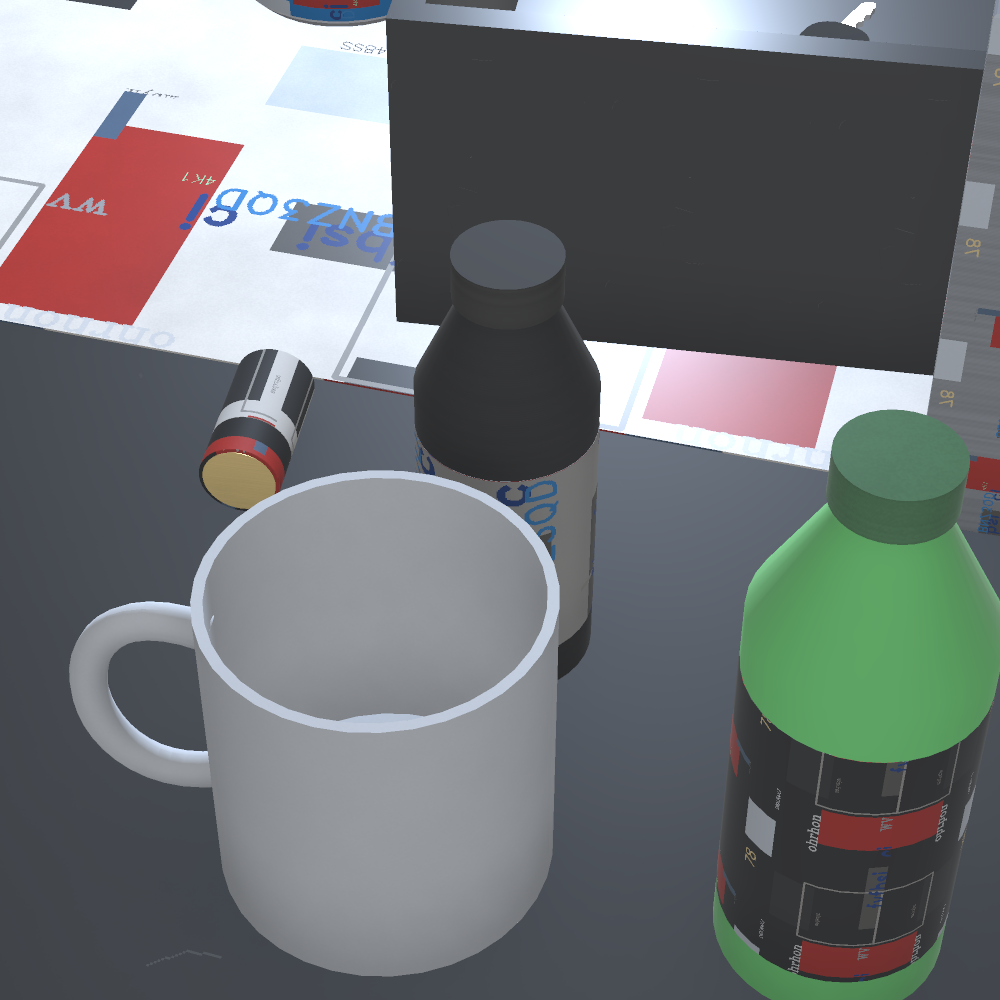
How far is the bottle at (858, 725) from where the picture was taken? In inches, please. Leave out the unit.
20.9

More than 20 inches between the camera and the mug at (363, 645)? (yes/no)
yes

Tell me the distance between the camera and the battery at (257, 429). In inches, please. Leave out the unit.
28.9

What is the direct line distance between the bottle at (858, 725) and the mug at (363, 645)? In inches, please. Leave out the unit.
6.8

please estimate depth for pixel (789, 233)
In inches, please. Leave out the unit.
30.0

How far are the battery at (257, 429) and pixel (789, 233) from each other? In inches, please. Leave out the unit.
7.2

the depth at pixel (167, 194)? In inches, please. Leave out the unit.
34.1

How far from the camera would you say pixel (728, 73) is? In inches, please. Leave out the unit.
28.6

